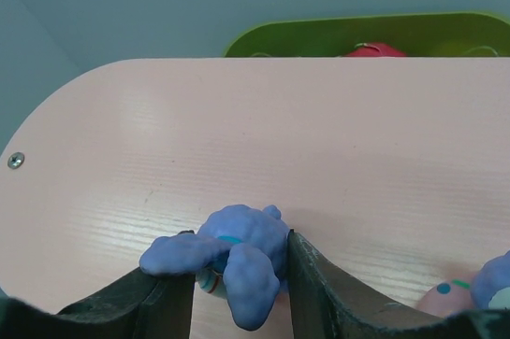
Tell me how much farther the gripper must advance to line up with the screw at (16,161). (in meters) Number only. 0.097
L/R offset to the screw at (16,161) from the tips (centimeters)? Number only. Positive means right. -15.7
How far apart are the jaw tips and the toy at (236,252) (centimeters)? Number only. 2.4
